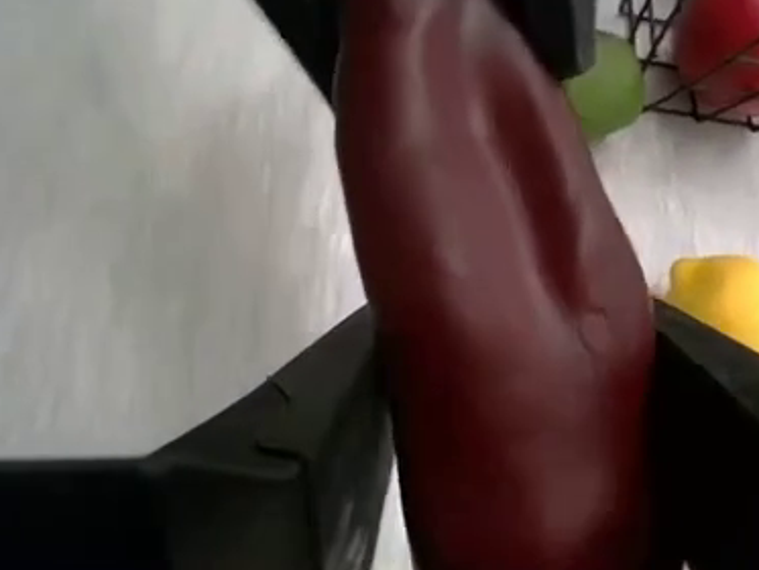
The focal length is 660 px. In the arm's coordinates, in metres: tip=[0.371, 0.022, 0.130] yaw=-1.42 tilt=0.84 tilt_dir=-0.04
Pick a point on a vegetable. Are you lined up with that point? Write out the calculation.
Vegetable: pixel (505, 281)
Spot straight below the gripper: (516, 326)
Offset right in the image: about -0.009 m
Offset up in the image: about -0.002 m
Image right, in the arm's axes = (cos(yaw), sin(yaw)) = (cos(-1.42), sin(-1.42)) = (0.150, -0.989)
Image up, in the arm's axes = (-sin(yaw), cos(yaw)) = (0.989, 0.150)
Move = offset right * image right + offset up * image up = -0.009 * (0.150, -0.989) + (-0.002) * (0.989, 0.150) = (-0.003, 0.009) m
Goal = tip + move = (0.371, 0.022) + (-0.003, 0.009) = (0.368, 0.031) m
Distance to move = sqrt((-0.003)^2 + 0.009^2) = 0.009 m
Lined up (within 0.02 m)? 0.009 < 0.02, so yes
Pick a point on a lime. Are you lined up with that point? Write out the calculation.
Lime: pixel (603, 90)
Spot straight below the gripper: (516, 326)
Offset right in the image: about 0.067 m
Offset up in the image: about 0.124 m
Image right, in the arm's axes = (cos(yaw), sin(yaw)) = (cos(-1.42), sin(-1.42)) = (0.150, -0.989)
Image up, in the arm's axes = (-sin(yaw), cos(yaw)) = (0.989, 0.150)
Move = offset right * image right + offset up * image up = 0.067 * (0.150, -0.989) + 0.124 * (0.989, 0.150) = (0.133, -0.048) m
Goal = tip + move = (0.371, 0.022) + (0.133, -0.048) = (0.504, -0.026) m
Distance to move = sqrt(0.133^2 + (-0.048)^2) = 0.141 m
Lined up (within 0.02 m)? 0.141 >= 0.02, so no
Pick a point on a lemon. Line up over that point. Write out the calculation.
Lemon: pixel (739, 294)
Spot straight below the gripper: (516, 326)
Offset right in the image: about 0.109 m
Offset up in the image: about 0.045 m
Image right, in the arm's axes = (cos(yaw), sin(yaw)) = (cos(-1.42), sin(-1.42)) = (0.150, -0.989)
Image up, in the arm's axes = (-sin(yaw), cos(yaw)) = (0.989, 0.150)
Move = offset right * image right + offset up * image up = 0.109 * (0.150, -0.989) + 0.045 * (0.989, 0.150) = (0.061, -0.101) m
Goal = tip + move = (0.371, 0.022) + (0.061, -0.101) = (0.432, -0.079) m
Distance to move = sqrt(0.061^2 + (-0.101)^2) = 0.118 m
Already lined up (within 0.02 m)? 0.118 >= 0.02, so no
